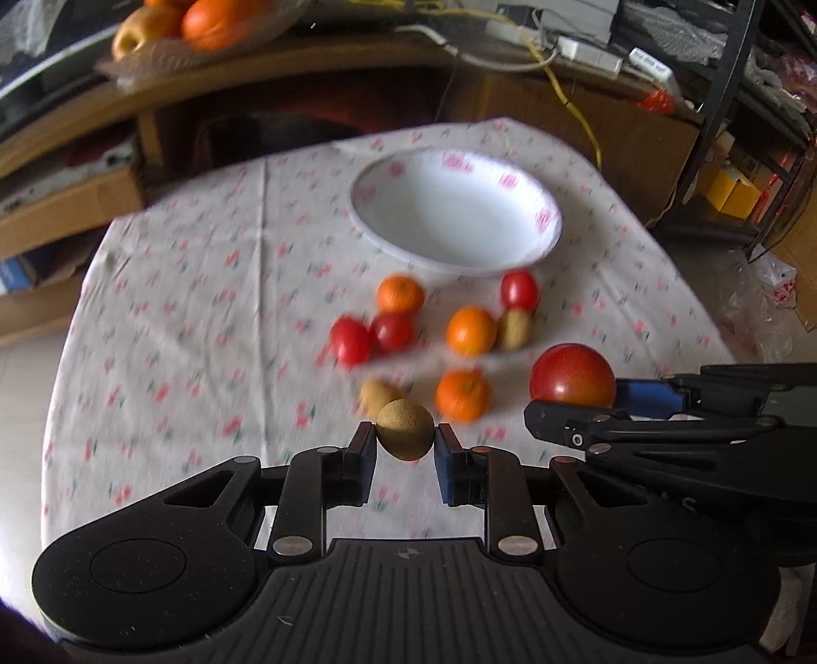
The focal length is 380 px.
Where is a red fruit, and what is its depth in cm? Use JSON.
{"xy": [568, 374], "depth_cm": 16.1}
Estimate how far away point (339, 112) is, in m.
0.403
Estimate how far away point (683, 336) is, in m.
0.281
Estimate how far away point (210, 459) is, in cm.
20.1
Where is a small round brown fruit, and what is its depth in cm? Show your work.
Location: (404, 423)
Endpoints: (392, 455), (418, 404)
Size in pixels = sqrt((418 - 392)**2 + (455 - 404)**2) = 57 px
Actual size ~ 2.2 cm
Distance from the camera = focal length * actual size / size in pixels = 380 * 2.2 / 57 = 14.7 cm
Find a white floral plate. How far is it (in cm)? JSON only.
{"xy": [443, 211], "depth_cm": 34.1}
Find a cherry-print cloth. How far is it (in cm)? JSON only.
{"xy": [197, 358], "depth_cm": 23.9}
